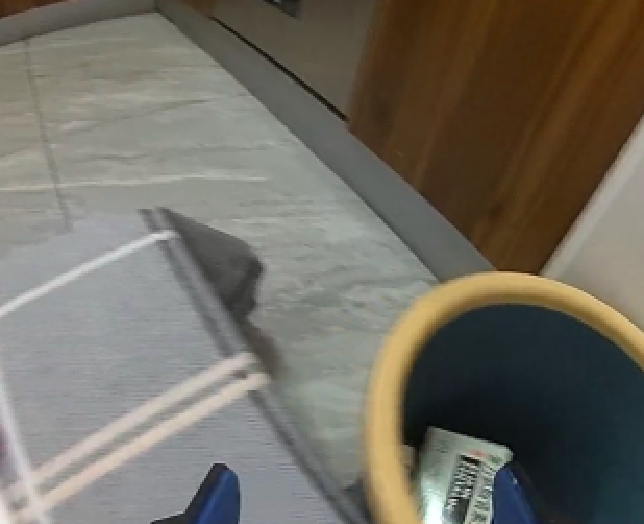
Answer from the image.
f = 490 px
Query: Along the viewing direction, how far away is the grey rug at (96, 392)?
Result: 24.0 cm.
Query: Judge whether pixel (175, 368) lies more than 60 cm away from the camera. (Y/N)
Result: N.
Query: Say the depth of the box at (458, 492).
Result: 33.5 cm.
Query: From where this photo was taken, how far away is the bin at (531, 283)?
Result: 31.5 cm.
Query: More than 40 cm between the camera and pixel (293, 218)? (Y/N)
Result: Y.
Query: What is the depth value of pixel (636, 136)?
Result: 29.4 cm.
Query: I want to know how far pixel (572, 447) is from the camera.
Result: 35.7 cm.
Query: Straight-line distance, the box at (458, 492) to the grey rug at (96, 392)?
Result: 27.4 cm.
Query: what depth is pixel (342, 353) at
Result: 57.5 cm.
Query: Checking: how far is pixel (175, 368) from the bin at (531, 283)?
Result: 23.9 cm.
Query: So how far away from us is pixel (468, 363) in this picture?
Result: 33.9 cm.
